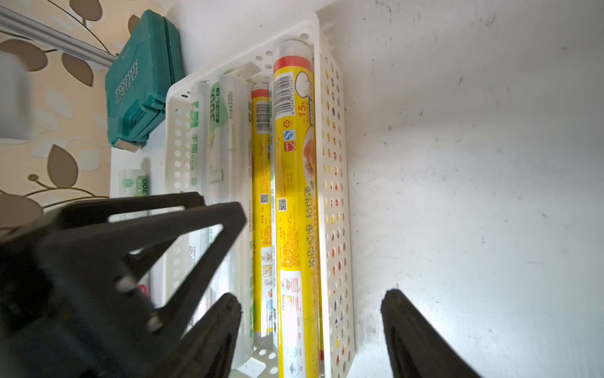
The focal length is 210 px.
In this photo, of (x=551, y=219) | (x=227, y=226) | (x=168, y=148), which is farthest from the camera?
(x=168, y=148)

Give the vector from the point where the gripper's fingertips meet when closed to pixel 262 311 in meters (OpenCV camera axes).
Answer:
(-0.051, 0.092, 0.164)

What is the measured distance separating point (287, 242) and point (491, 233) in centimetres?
17.6

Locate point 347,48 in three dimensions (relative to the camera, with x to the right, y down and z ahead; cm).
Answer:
(5.2, -15.2, 25.2)

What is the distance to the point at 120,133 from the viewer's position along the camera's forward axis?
18.75 inches

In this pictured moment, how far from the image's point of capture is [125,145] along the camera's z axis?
0.496 metres

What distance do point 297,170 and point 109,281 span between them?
0.143m

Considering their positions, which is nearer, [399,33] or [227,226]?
[227,226]

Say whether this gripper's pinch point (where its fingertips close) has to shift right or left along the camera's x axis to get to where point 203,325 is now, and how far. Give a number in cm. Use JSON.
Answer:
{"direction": "left", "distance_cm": 3.7}

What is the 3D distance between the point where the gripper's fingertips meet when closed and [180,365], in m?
0.049

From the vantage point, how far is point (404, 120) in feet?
0.715

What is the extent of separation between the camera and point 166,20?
44.7cm

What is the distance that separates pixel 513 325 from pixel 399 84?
0.730 feet

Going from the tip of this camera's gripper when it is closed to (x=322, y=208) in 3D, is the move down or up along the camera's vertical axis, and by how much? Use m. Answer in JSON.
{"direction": "up", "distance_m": 0.034}

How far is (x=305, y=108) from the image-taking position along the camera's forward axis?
0.204 m

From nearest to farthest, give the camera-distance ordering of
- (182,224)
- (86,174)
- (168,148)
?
(182,224), (168,148), (86,174)

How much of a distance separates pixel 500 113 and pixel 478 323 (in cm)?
17.0

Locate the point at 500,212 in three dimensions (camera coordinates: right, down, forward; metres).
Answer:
(0.166, 0.021, 0.179)

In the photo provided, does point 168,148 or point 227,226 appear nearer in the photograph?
point 227,226

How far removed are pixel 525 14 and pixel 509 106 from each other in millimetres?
71

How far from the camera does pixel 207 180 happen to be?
253 mm

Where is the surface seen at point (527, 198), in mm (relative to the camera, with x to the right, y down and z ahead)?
(181, 9, 170)

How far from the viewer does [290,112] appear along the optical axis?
203 millimetres

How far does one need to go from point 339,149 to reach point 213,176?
0.482ft

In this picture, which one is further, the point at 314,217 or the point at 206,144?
the point at 206,144

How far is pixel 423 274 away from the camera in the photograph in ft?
0.672

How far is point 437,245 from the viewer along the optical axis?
0.656 feet
